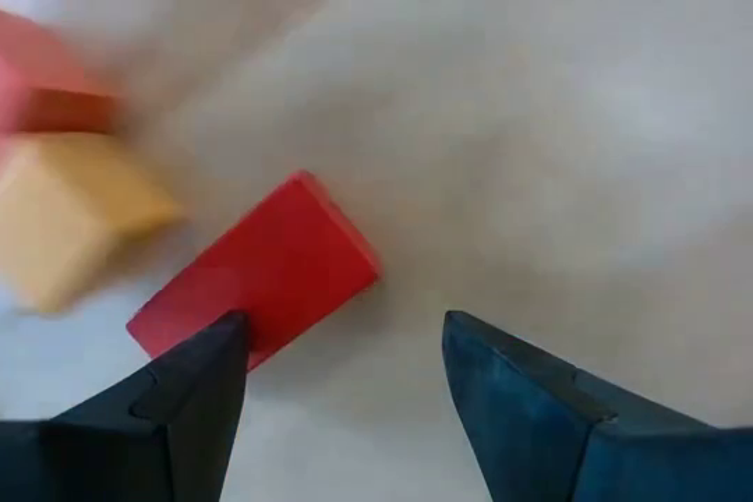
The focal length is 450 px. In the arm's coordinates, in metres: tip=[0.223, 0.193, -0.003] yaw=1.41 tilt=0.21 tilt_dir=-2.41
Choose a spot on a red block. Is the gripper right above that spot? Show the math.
Red block: pixel (289, 264)
Where the gripper would land: (354, 320)
Gap right in the picture ~ -0.013 m
Gap up in the picture ~ 0.019 m
Picture right, in the arm's axes = (cos(yaw), sin(yaw)) = (cos(1.41), sin(1.41)) = (0.160, 0.987)
Picture up, in the arm's axes = (-sin(yaw), cos(yaw)) = (-0.987, 0.160)
Move = gap right * picture right + gap up * picture up = -0.013 * (0.160, 0.987) + 0.019 * (-0.987, 0.160) = (-0.021, -0.010) m
New position = tip + move = (0.223, 0.193) + (-0.021, -0.010) = (0.202, 0.183) m
Distance to move = sqrt((-0.021)**2 + (-0.010)**2) = 0.023 m
Lined up (within 0.02 m)? 0.023 >= 0.02, so no
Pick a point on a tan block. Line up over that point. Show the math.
Tan block: pixel (66, 201)
Where the gripper would land: (354, 320)
Gap right in the picture ~ -0.056 m
Gap up in the picture ~ 0.033 m
Picture right, in the arm's axes = (cos(yaw), sin(yaw)) = (cos(1.41), sin(1.41)) = (0.160, 0.987)
Picture up, in the arm's axes = (-sin(yaw), cos(yaw)) = (-0.987, 0.160)
Move = gap right * picture right + gap up * picture up = -0.056 * (0.160, 0.987) + 0.033 * (-0.987, 0.160) = (-0.042, -0.050) m
New position = tip + move = (0.223, 0.193) + (-0.042, -0.050) = (0.181, 0.143) m
Distance to move = sqrt((-0.042)**2 + (-0.050)**2) = 0.065 m
Lined up already (within 0.02 m)? 0.065 >= 0.02, so no
